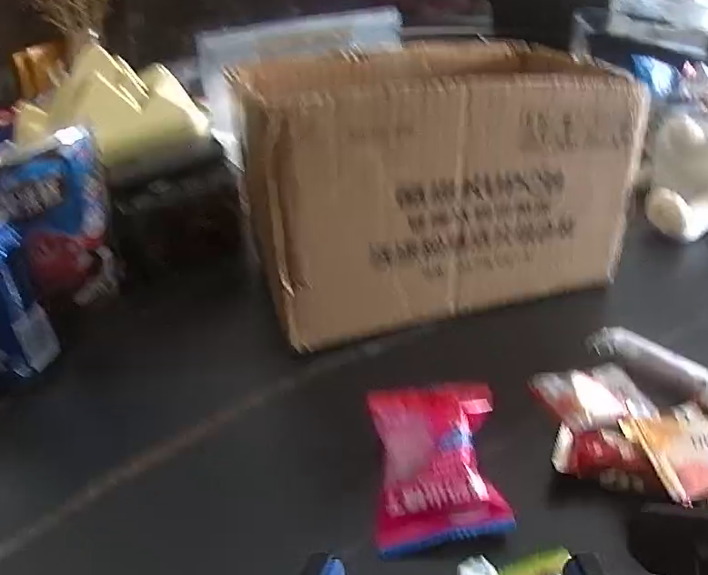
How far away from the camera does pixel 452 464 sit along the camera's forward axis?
221 mm

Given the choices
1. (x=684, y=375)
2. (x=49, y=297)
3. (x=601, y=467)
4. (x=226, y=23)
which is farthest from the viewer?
(x=226, y=23)

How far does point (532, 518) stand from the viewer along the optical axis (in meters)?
0.22

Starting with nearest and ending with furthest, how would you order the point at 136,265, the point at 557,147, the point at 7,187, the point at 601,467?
the point at 601,467 < the point at 557,147 < the point at 7,187 < the point at 136,265

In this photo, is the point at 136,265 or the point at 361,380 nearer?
the point at 361,380

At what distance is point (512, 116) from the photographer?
28.7 centimetres

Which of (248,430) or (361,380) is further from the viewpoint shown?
(361,380)

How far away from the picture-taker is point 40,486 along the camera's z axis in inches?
10.33

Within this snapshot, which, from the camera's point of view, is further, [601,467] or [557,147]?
[557,147]

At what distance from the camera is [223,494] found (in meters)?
0.25

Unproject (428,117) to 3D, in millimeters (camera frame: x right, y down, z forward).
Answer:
(34, -88, 276)

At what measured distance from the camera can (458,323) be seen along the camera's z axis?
349mm

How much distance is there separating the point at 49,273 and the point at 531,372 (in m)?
0.35

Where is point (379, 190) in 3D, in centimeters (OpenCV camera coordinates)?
(1.2, -5.1, 29.1)

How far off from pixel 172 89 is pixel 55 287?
22.2 centimetres

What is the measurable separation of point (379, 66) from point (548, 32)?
1535 millimetres

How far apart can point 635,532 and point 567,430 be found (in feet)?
0.45

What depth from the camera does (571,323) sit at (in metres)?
0.34

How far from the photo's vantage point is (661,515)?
108 millimetres

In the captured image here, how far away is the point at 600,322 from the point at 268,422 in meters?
0.22

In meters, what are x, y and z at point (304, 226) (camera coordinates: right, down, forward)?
(-0.026, -0.032, 0.289)

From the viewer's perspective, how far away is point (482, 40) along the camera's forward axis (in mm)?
1784

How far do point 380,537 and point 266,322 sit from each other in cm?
18.6
